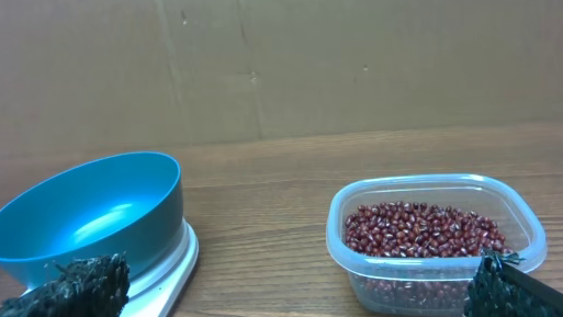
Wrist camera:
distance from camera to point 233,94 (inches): 24.9
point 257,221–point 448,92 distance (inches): 14.8
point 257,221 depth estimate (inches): 17.3
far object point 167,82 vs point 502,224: point 167,82
